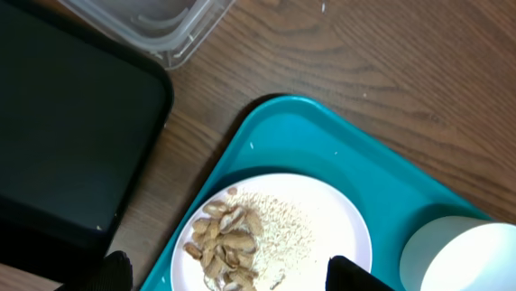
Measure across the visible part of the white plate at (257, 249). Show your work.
Actual span ≈ 18.0 cm
Opposite edges: (174, 249), (371, 249)
Span in the image = 371 - 174 = 197 px
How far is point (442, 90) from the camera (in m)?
0.268
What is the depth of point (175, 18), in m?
0.227
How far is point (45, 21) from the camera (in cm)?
22.1
